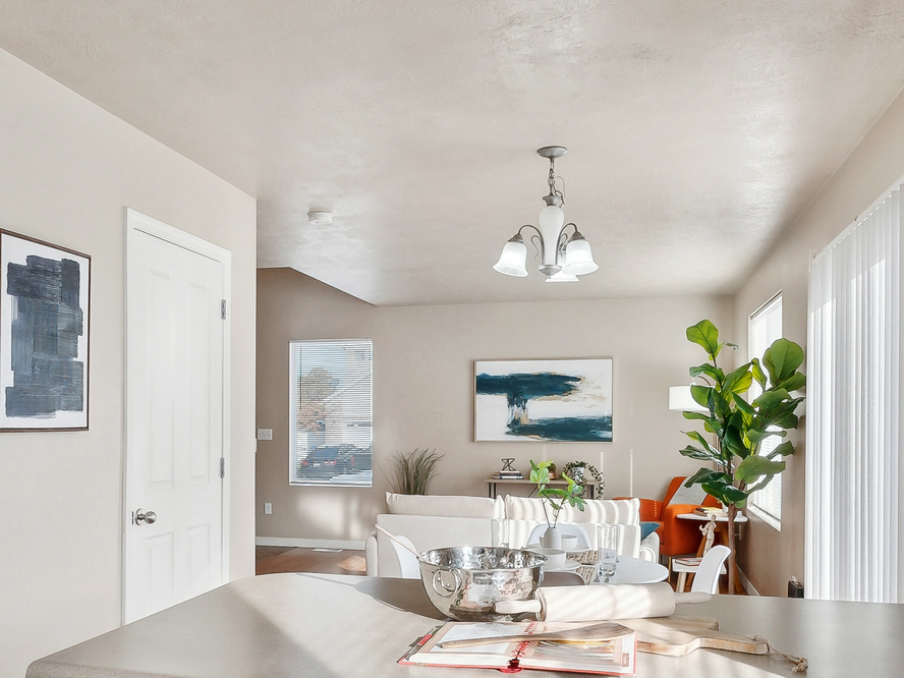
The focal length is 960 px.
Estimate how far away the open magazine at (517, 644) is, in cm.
151.0
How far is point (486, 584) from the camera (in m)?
1.730
